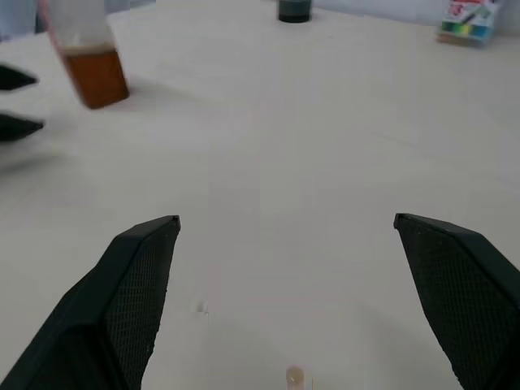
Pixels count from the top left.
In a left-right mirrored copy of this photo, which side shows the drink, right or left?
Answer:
Right.
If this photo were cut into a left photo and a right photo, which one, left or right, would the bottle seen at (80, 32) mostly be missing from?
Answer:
Right.
